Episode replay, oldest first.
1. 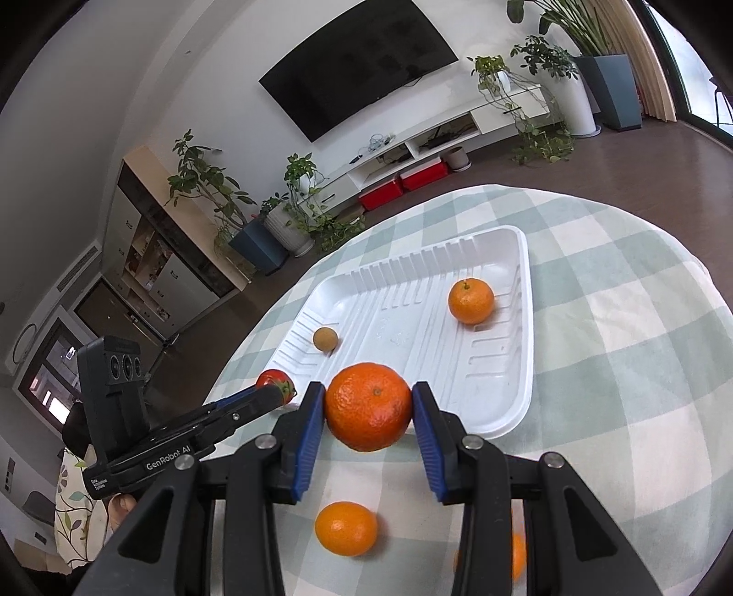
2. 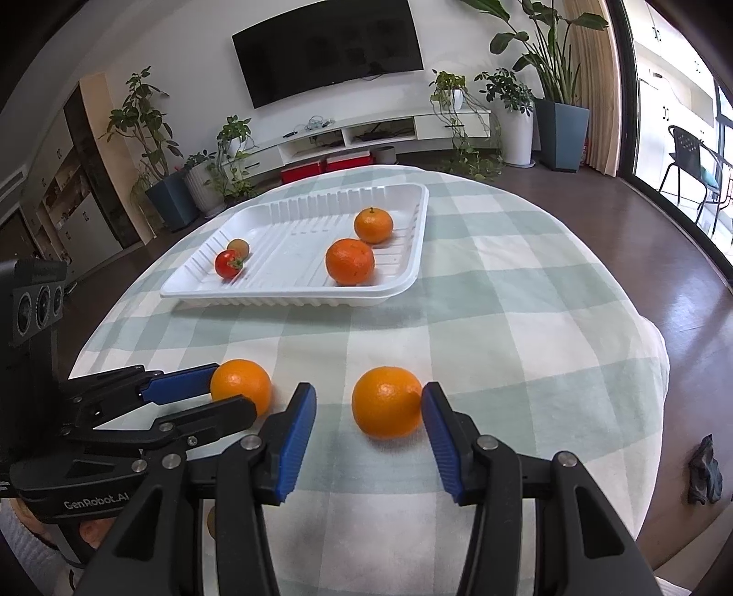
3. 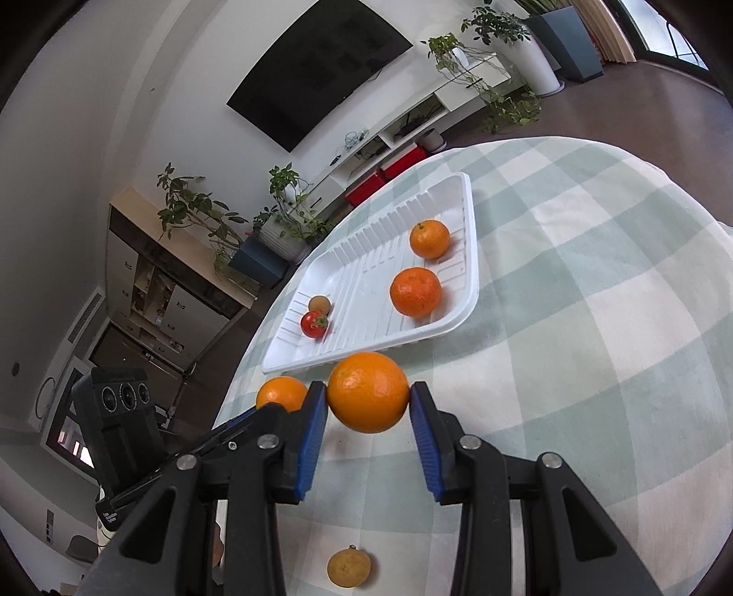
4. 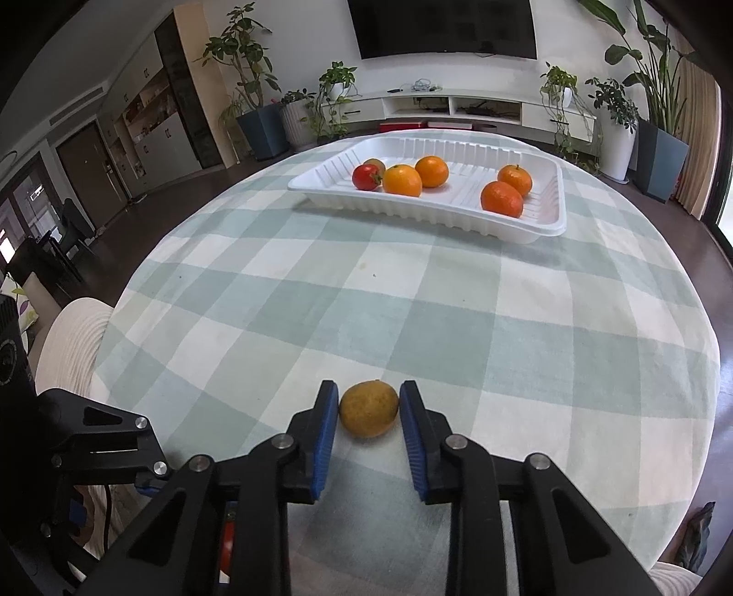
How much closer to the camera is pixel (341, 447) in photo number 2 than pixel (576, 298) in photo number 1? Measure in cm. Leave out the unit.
3.0
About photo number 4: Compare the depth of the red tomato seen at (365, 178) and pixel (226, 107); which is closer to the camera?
red tomato seen at (365, 178)
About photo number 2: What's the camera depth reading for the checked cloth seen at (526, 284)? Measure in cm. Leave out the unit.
18.7
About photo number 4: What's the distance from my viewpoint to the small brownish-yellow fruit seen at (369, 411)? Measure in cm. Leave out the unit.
10.8
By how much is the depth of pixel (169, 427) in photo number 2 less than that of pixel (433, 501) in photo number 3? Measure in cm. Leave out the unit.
3.9
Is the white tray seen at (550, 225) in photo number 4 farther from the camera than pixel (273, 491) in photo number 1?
yes
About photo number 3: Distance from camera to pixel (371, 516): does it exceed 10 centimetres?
yes
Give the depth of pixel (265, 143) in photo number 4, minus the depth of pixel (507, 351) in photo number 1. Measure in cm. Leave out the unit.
184.2
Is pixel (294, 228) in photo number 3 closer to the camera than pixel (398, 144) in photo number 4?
no
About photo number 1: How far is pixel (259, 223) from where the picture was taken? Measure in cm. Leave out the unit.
232.6
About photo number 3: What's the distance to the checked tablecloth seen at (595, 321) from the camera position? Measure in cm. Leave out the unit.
11.0
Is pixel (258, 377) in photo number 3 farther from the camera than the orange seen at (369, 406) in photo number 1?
yes
